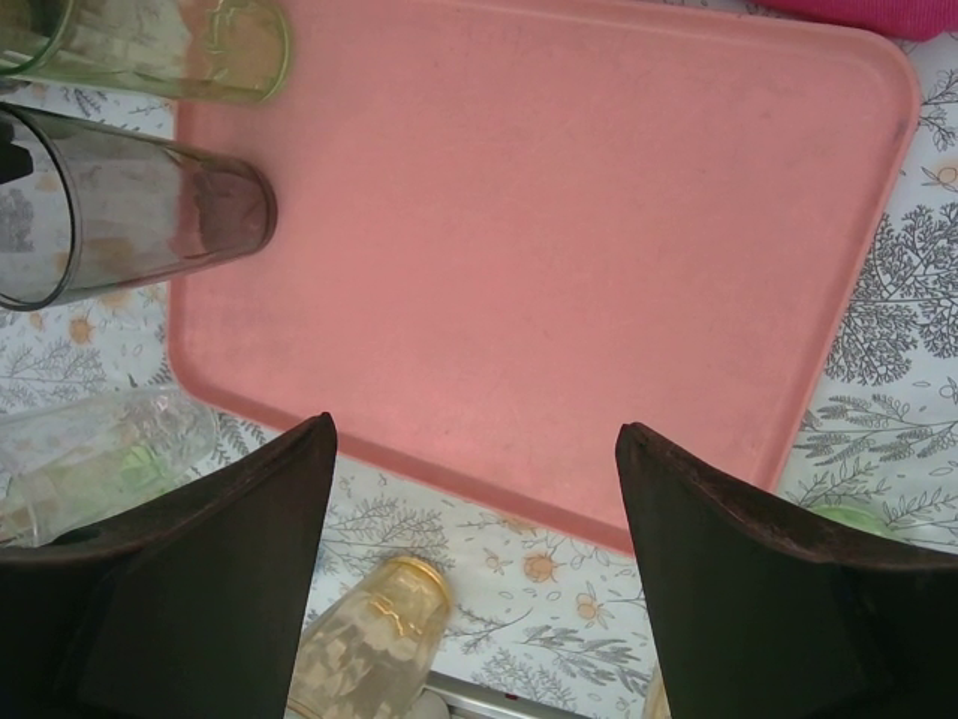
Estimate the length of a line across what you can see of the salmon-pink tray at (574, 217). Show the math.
Real span ≈ 38.1 cm
Opposite edges: (186, 106), (837, 323)
Span in the image = √((837 - 186)² + (323 - 106)²) = 686 px
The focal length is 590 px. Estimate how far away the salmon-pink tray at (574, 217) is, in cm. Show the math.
Distance from the camera = focal length · real span / span in the image = 590 · 38.1 / 686 = 32.8 cm
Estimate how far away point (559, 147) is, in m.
0.296
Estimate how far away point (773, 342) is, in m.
0.286
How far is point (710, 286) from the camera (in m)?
0.289
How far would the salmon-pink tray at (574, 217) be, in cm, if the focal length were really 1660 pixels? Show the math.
Distance from the camera = focal length · real span / span in the image = 1660 · 38.1 / 686 = 92.2 cm
